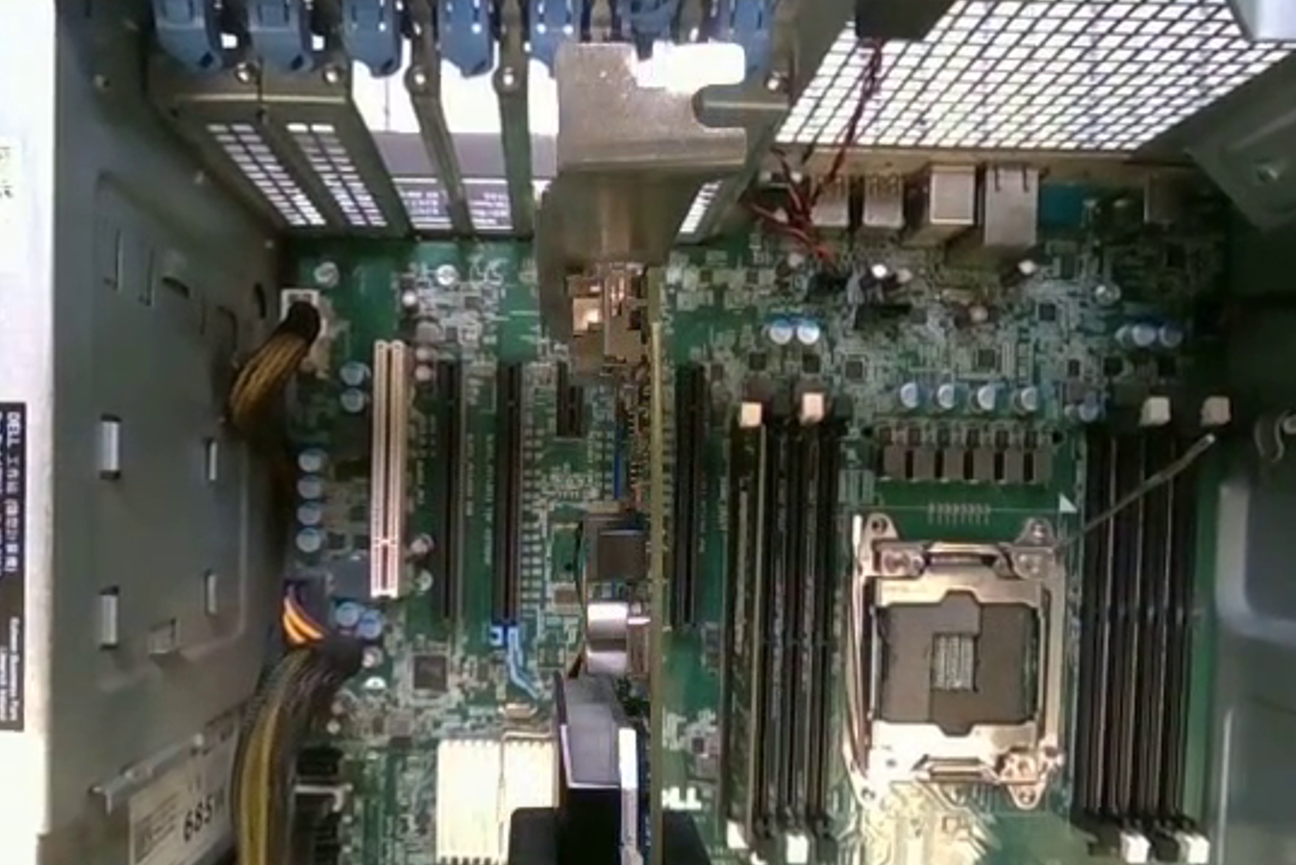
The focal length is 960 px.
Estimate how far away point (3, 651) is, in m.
0.19
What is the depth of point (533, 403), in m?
0.33
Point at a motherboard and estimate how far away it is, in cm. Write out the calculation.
Pixel: (933, 620)
Endpoints: (287, 562), (1209, 597)
Apparent size = sqrt((1209 - 287)^2 + (597 - 562)^2) = 923 px
Real size: about 32.0 cm
Distance = focal length * real size / apparent size = 960 * 32.0 / 923 = 33.3 cm
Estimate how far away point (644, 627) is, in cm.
15.8
